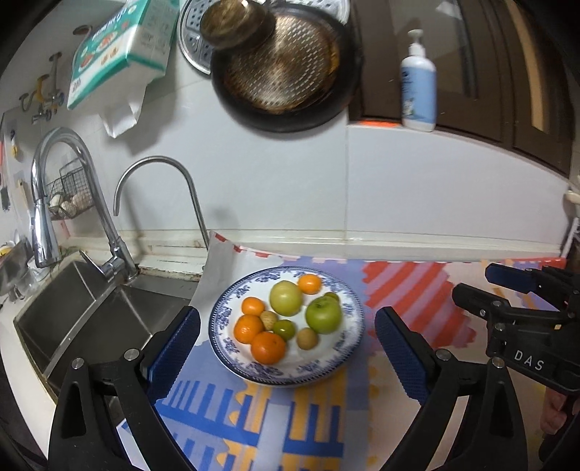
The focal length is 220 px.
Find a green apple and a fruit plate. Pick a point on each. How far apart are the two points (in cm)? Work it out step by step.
Green apple: at (323, 313), depth ≈ 26.0 cm
Fruit plate: at (301, 367), depth ≈ 23.4 cm
Difference across the image ≈ 6.6 cm
Depth difference = 26.0 - 23.4 = 2.6 cm
Total distance = √(difference across the image² + depth difference²) = √(6.6² + 2.6²) = 7.1 cm
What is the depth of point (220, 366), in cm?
24.2
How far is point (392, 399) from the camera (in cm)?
18.6
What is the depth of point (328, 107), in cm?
26.1
